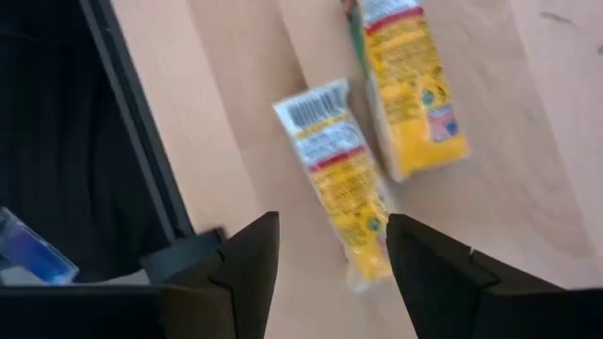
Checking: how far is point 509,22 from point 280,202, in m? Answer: 0.134 metres.
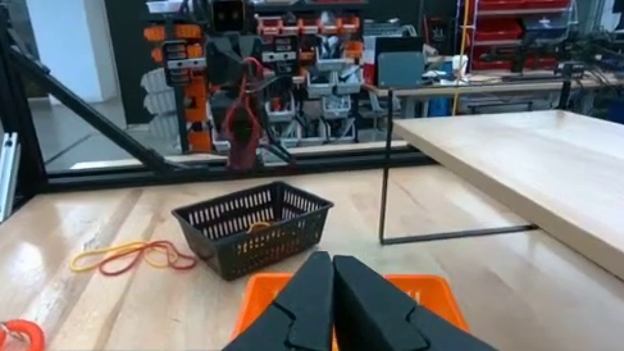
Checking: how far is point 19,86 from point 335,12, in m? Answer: 1.823 metres.
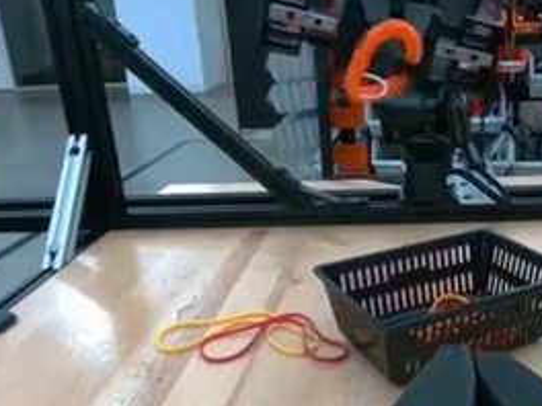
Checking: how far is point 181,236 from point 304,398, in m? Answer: 0.352 metres.
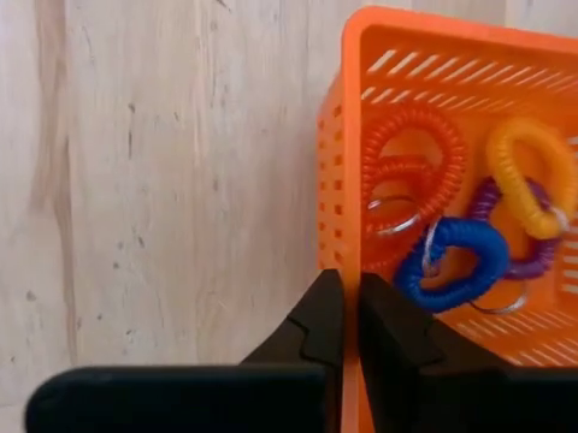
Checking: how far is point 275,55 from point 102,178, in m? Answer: 0.084 metres.
